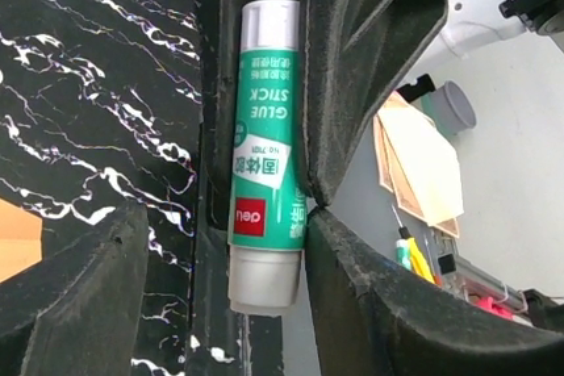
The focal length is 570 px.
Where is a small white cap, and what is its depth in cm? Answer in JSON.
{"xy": [263, 282], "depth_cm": 13.3}
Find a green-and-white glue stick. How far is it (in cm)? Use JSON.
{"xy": [267, 196], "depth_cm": 13.3}
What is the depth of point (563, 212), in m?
2.333
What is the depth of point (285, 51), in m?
0.135
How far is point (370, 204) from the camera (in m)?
0.856
